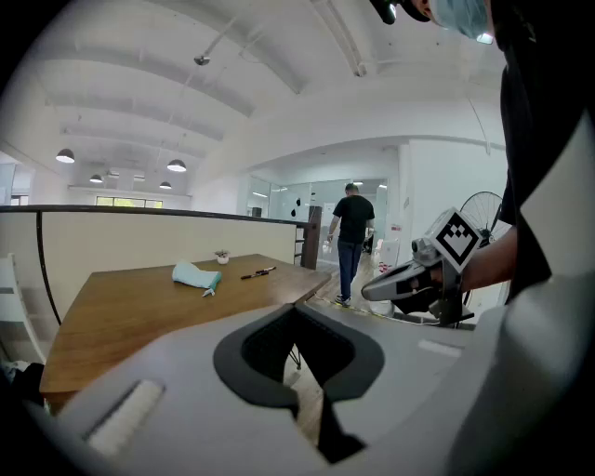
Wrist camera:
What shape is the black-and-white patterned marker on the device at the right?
Square
distance from camera to the spot at pixel (285, 184)?
About 14.9 feet.
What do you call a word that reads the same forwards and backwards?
A palindrome
Does the spot at pixel (253, 283) appear closer to the camera than the spot at pixel (263, 121) in this picture? (Y/N)
Y
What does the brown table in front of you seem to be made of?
The table seems to be made of wood.
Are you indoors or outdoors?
Indoors
Would you say the spot located at (197, 274) or the spot at pixel (167, 199) is farther from the camera?
It would be the spot at pixel (167, 199).
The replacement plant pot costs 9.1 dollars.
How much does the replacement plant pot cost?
9.1 dollars
Say which is more distant from the camera: the spot at pixel (257, 286) or the spot at pixel (327, 211).
The farther one is the spot at pixel (327, 211).
